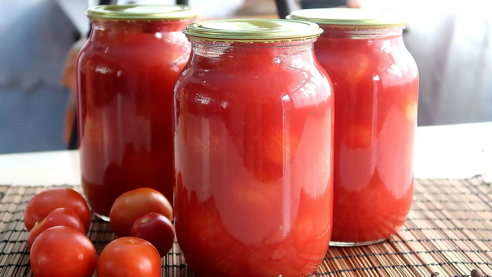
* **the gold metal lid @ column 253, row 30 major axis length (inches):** 3.4
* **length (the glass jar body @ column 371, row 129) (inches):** 6.0
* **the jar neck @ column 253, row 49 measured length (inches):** 3.0
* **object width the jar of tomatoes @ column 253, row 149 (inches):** 4.0
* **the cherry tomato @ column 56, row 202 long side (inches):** 1.8
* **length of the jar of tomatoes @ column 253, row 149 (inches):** 6.5
